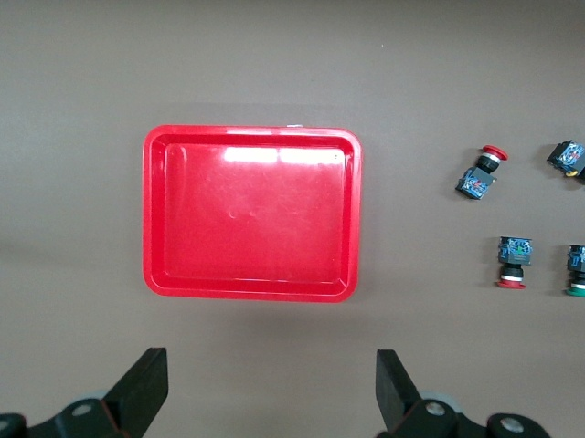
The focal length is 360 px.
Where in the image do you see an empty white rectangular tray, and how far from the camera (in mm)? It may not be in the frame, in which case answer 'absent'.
absent
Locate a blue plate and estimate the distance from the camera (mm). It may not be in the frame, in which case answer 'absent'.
absent
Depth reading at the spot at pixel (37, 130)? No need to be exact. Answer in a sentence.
That's 566 mm.
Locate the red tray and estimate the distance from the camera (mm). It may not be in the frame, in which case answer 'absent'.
(250, 133), 527 mm
